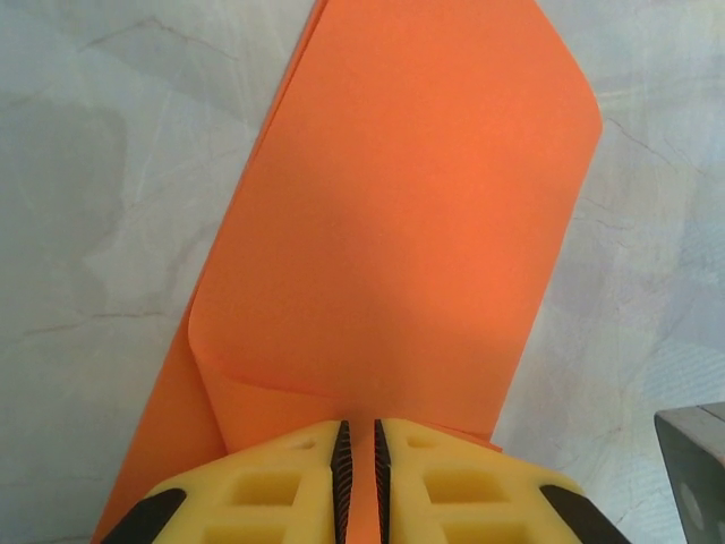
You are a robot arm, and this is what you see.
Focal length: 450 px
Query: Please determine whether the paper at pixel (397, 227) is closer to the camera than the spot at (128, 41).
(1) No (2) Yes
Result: 1
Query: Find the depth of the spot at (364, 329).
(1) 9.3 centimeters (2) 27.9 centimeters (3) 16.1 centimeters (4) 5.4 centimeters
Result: 1
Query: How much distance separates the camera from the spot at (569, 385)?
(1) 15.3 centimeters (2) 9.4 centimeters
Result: 1
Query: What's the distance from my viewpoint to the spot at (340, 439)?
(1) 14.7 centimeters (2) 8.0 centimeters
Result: 2
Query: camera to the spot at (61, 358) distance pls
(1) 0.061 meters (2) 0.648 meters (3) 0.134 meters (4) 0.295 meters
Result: 1
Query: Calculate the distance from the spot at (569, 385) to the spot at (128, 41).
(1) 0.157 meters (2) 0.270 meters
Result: 1
